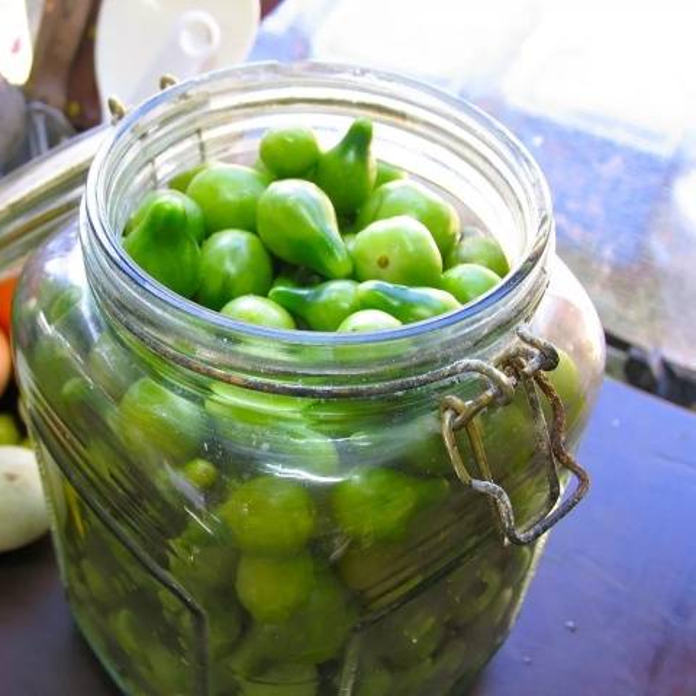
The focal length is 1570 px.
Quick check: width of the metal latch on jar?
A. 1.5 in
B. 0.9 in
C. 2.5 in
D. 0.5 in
A. 1.5 in
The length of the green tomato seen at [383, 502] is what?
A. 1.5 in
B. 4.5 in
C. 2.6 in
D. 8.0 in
A. 1.5 in
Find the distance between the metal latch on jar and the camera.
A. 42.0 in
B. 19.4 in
B. 19.4 in
